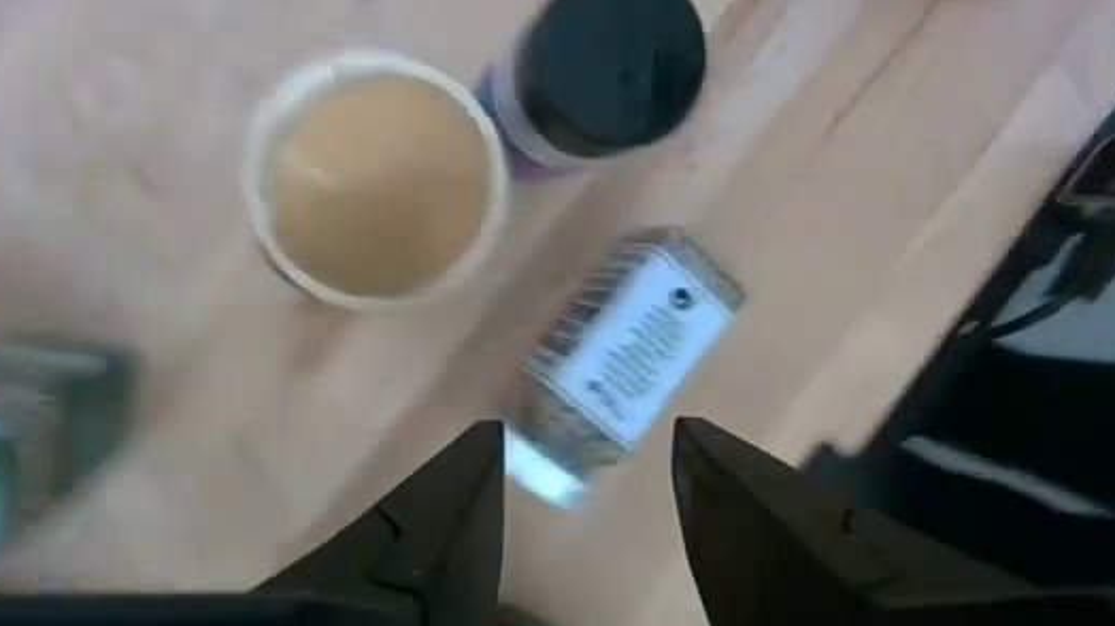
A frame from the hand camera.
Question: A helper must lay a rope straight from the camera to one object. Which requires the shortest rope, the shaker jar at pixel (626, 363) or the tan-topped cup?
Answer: the tan-topped cup

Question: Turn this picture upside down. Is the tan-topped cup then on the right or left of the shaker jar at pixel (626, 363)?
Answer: right

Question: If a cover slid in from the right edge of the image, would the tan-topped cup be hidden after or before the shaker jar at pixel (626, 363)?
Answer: after

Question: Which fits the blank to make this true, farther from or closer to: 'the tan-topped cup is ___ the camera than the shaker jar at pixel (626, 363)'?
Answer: closer to

